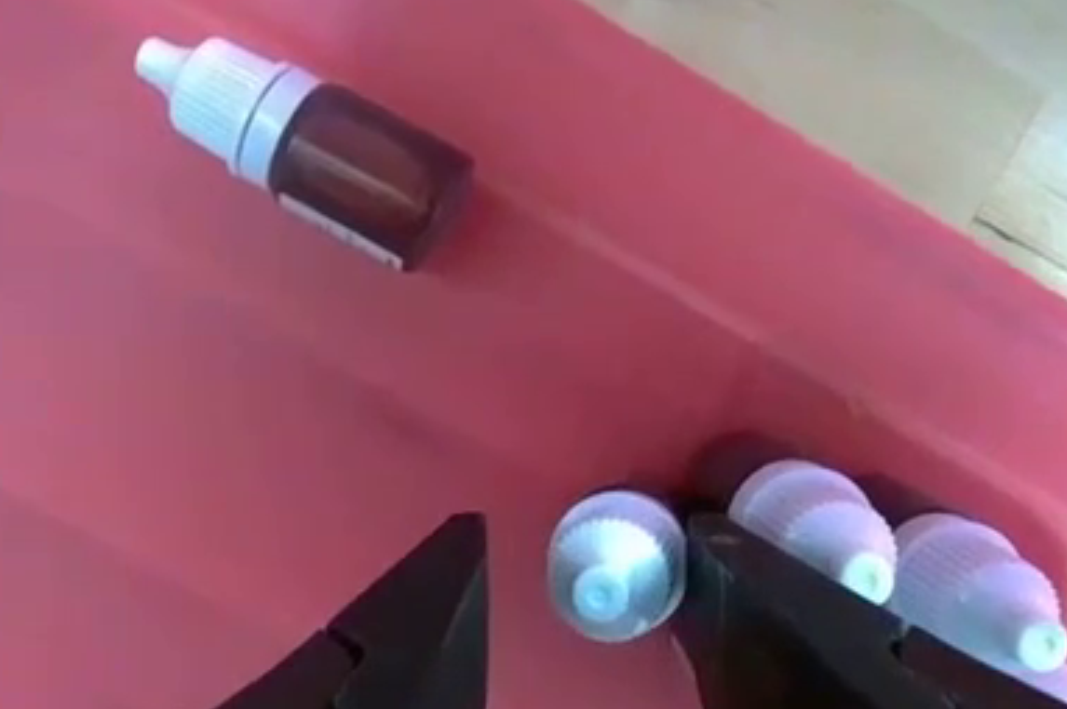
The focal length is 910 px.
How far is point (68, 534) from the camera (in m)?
0.15
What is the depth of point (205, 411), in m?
0.14
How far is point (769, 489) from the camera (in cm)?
11.4
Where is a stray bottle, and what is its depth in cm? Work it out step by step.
Pixel: (361, 171)
Opposite edges: (138, 51), (449, 222)
Apparent size = √((449 − 138)² + (222 − 51)²) = 355 px
Actual size ≈ 5.0 cm
Depth = focal length × actual size / apparent size = 910 × 5.0 / 355 = 12.8 cm
